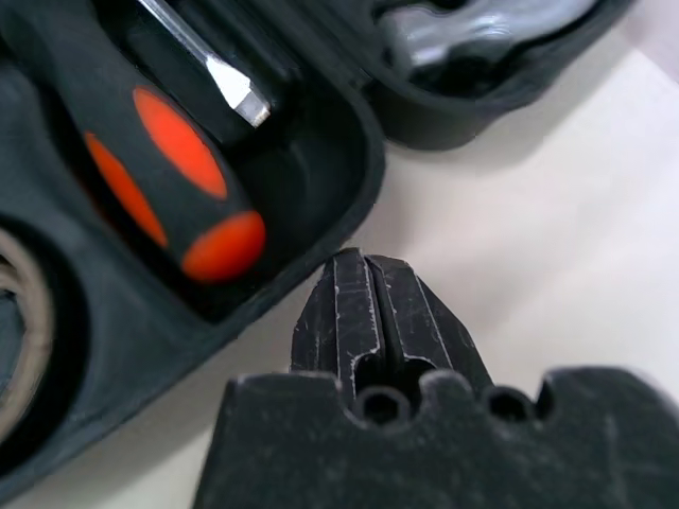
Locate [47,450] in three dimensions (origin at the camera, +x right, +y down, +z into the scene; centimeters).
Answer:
(-5.6, 3.9, 8.1)

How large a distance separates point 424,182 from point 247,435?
0.322 ft

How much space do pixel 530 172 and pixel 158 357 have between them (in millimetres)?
119

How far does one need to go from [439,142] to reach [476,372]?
0.09m

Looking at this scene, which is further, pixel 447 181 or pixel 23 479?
pixel 447 181

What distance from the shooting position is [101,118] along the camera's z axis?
10.0 centimetres

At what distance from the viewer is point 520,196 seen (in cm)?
13.1

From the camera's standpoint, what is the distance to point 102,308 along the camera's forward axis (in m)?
0.10

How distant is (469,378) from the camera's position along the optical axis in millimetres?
62

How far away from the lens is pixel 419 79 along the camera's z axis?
12.4cm

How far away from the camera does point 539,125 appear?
5.37 inches

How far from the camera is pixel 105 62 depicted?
10.3 centimetres

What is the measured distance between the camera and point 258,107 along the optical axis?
118 millimetres

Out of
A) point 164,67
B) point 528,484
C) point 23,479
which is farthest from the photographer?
point 164,67

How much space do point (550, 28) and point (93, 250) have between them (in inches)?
5.81

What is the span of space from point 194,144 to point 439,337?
0.237 feet

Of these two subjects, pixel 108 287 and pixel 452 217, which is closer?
pixel 108 287

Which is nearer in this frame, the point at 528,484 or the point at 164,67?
the point at 528,484

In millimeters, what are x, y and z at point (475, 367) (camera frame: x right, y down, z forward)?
(21, 18, 65)

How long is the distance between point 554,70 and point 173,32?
111mm

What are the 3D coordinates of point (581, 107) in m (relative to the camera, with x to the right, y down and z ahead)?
(0.081, -0.047, 0.139)

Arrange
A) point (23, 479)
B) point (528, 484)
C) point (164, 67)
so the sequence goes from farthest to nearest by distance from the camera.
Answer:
point (164, 67), point (23, 479), point (528, 484)

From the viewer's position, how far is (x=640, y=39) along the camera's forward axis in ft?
0.47
